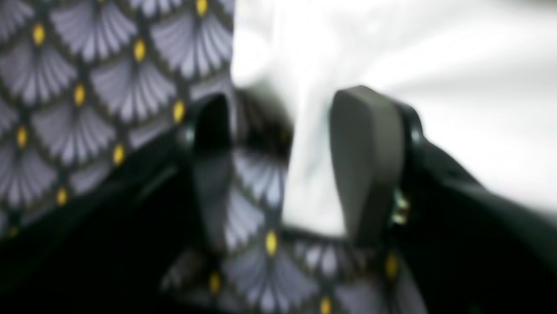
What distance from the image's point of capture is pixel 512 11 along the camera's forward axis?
4.23 inches

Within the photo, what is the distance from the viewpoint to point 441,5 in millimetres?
110

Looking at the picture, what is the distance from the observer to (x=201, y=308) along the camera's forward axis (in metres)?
0.128

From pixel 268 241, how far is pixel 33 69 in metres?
0.106

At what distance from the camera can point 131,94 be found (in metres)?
0.128

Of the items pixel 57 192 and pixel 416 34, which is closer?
pixel 416 34

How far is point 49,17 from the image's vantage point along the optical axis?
0.132m

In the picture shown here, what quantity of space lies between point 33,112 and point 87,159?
0.090 ft

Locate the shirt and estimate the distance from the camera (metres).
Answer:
(457, 97), 0.112 metres

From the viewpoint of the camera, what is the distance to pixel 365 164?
8.3cm

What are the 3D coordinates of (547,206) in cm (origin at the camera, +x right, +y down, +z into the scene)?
(8.4, 1.5, 11.0)

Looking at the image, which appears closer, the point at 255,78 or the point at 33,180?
the point at 255,78

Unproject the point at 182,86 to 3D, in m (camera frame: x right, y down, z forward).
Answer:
(-0.033, -0.024, 0.125)

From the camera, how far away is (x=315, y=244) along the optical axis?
120mm

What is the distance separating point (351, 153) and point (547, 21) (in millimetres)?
77

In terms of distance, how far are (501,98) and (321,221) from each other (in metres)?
0.068

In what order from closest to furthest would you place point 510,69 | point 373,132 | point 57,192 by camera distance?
point 373,132
point 510,69
point 57,192

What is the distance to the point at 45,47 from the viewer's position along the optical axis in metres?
0.133
